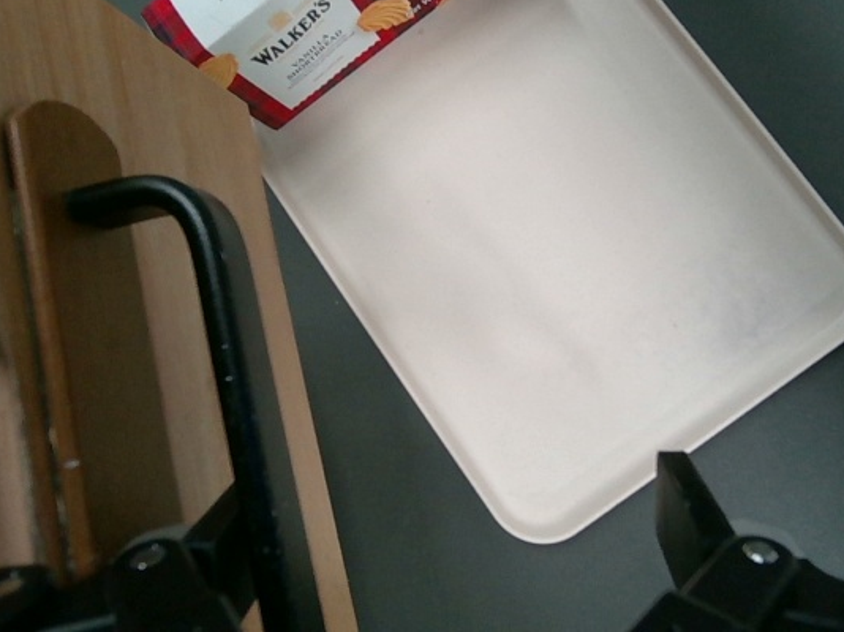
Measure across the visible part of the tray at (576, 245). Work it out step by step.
True size ≈ 31.3 cm
Edge pixels: (403, 39), (715, 430)
Size in pixels = √((715 − 403)² + (430 − 39)²) = 500 px
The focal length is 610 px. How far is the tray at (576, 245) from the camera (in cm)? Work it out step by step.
Distance from the camera = focal length × true size ÷ size in pixels = 610 × 31.3 ÷ 500 = 38.2 cm
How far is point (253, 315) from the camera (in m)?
0.13
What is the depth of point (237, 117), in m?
0.26
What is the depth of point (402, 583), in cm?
37.4
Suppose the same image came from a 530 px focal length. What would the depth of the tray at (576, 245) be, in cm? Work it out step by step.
Distance from the camera = focal length × true size ÷ size in pixels = 530 × 31.3 ÷ 500 = 33.2 cm
